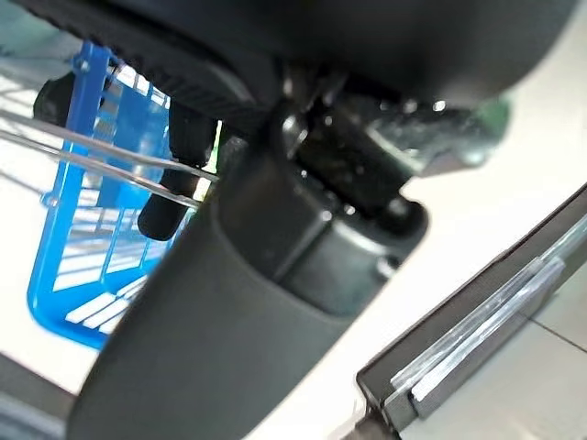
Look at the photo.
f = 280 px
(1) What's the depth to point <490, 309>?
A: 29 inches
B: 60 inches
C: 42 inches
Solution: C
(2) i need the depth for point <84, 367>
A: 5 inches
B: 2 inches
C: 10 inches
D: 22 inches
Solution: D
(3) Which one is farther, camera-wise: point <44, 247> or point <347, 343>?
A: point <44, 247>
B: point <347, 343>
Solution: B
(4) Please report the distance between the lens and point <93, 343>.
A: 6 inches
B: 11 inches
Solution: B
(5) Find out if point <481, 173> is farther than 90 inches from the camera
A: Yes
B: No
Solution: B
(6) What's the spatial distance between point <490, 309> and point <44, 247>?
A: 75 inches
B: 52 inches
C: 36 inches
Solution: B
